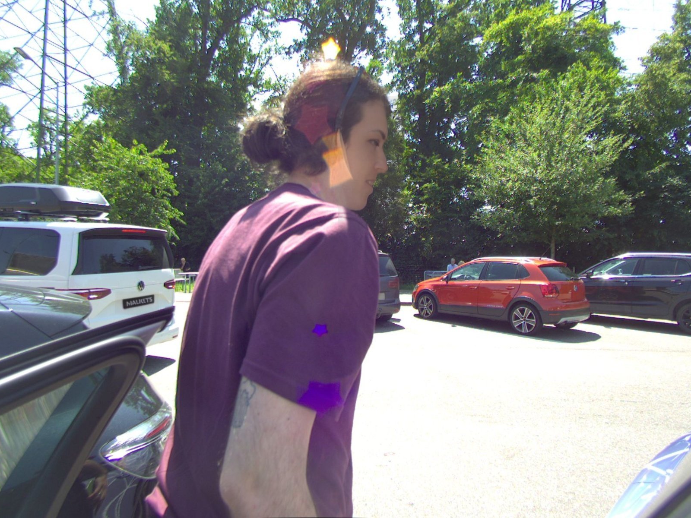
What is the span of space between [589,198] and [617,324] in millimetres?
7930

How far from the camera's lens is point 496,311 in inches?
353

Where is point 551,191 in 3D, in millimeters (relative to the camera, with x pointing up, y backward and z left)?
(2478, -16679, -8362)

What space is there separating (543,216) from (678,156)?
31.0ft

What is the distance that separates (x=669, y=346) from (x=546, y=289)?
2.00 metres

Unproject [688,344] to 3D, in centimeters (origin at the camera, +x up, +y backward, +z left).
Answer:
(-140, -757, -606)

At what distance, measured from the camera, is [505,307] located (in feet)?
28.9

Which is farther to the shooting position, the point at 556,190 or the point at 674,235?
the point at 674,235

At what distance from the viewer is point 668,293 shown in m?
9.05

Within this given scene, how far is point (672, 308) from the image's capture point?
29.6ft

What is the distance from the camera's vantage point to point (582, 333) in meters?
8.48

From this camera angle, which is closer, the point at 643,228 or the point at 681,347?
the point at 681,347

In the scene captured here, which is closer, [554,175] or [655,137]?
[554,175]

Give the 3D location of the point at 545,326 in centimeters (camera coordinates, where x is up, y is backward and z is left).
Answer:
(-121, -825, -401)

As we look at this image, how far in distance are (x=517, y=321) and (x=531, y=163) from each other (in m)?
10.7

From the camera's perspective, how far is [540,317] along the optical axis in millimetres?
8395

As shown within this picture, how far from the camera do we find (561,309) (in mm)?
8105

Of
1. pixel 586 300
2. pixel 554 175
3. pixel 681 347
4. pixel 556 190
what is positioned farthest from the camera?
pixel 556 190

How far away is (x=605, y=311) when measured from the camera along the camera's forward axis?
10.1 metres

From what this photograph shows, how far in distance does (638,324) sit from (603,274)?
121cm

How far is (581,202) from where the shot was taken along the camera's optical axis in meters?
16.3

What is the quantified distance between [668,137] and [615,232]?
5179 mm

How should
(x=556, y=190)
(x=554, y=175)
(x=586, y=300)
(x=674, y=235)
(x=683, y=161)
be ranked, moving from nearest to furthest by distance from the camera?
(x=586, y=300)
(x=554, y=175)
(x=556, y=190)
(x=674, y=235)
(x=683, y=161)
